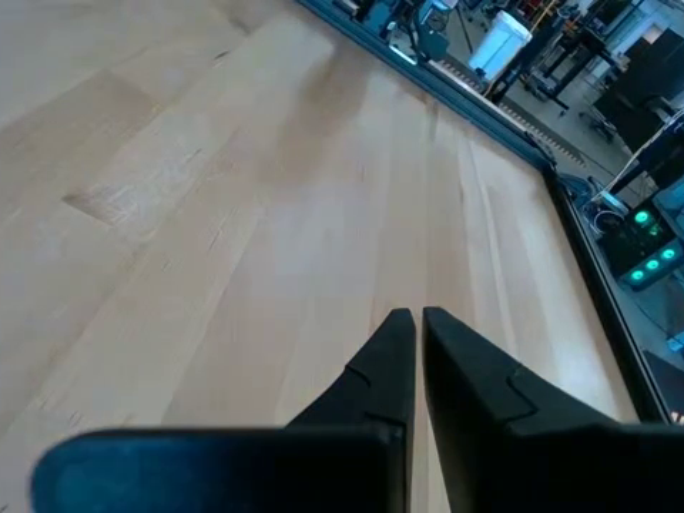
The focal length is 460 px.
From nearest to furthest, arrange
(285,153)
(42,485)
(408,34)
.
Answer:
(42,485), (285,153), (408,34)

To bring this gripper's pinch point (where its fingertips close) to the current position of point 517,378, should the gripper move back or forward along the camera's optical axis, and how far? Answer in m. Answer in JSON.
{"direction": "back", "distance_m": 0.040}

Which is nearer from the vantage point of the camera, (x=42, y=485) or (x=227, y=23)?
(x=42, y=485)

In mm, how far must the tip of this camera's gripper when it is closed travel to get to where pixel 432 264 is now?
290

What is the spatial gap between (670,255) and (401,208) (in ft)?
11.234

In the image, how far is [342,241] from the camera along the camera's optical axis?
1.135ft

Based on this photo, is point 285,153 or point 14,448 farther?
point 285,153

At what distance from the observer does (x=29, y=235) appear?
22.3cm

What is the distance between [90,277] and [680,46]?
18.571ft

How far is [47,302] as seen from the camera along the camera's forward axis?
8.15 inches

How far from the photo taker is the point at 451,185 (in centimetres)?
51.9

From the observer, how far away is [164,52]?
0.388m

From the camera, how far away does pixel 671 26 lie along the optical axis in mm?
4318

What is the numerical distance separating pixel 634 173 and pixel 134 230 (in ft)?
15.496

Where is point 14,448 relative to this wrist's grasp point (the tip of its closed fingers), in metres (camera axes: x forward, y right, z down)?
(0.060, -0.132, 0.050)

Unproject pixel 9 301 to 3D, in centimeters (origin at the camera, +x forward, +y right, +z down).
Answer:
(19.9, -13.9, 1.9)

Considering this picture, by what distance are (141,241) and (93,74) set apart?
148 mm

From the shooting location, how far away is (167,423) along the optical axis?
200 millimetres

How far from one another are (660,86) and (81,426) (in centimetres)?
561.1

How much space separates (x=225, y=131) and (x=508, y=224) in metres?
0.342

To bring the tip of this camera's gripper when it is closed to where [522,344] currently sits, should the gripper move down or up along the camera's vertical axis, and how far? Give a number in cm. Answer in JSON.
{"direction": "down", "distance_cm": 5.7}

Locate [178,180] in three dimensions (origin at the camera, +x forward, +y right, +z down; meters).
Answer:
(0.298, -0.103, -0.048)

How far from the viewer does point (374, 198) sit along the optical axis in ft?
1.343

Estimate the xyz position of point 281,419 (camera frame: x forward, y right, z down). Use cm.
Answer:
(22.8, -2.9, 8.0)

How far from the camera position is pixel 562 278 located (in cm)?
51.8

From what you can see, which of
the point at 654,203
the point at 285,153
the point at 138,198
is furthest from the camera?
the point at 654,203

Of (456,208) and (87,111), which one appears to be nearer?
(87,111)
